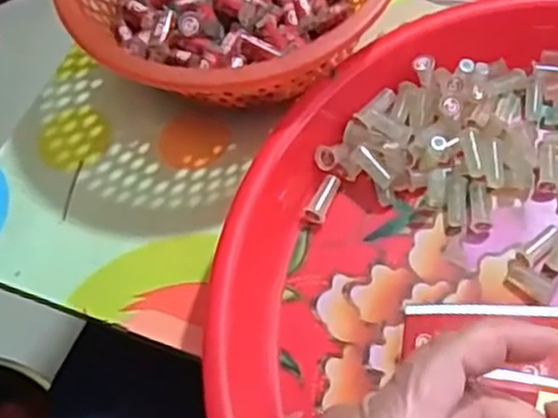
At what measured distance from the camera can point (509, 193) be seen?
0.356m

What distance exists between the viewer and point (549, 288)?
0.333 m

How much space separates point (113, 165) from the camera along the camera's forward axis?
0.406 metres

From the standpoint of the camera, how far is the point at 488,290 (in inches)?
13.27

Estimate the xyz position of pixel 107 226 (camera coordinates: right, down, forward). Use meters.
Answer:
(-0.086, 0.008, 0.394)

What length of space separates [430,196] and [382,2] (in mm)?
99

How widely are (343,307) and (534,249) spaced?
95 mm

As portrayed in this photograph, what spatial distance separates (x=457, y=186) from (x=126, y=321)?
0.172 meters

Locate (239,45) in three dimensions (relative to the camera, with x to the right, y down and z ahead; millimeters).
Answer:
(-20, -84, 368)

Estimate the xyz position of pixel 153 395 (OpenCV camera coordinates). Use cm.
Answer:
(-6.1, 9.3, 39.3)

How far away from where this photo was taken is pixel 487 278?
340mm

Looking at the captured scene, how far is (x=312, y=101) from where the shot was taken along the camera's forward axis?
13.84 inches

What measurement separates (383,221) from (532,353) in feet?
0.430

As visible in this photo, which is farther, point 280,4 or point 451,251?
point 280,4

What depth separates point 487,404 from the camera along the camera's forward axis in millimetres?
250

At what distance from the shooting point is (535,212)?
0.350 meters

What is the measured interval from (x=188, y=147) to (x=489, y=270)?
0.172 meters

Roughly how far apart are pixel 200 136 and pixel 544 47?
0.194m

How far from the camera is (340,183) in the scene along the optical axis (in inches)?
14.61
